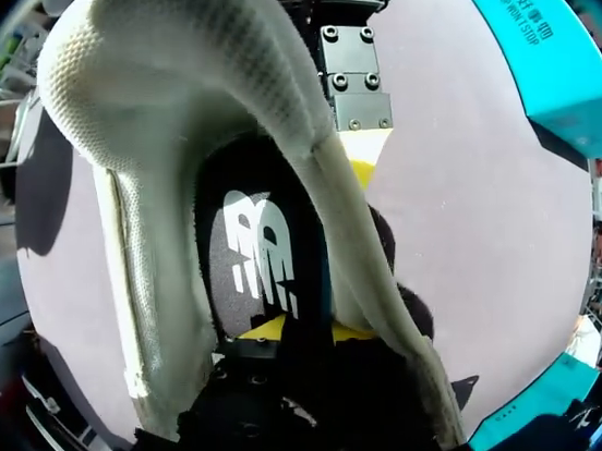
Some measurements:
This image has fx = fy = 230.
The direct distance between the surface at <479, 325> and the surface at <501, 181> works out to 127 millimetres.
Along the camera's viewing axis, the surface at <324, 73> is 67 millimetres out.
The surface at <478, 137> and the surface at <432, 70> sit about 65 millimetres from each other.
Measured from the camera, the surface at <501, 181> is 137 millimetres away.
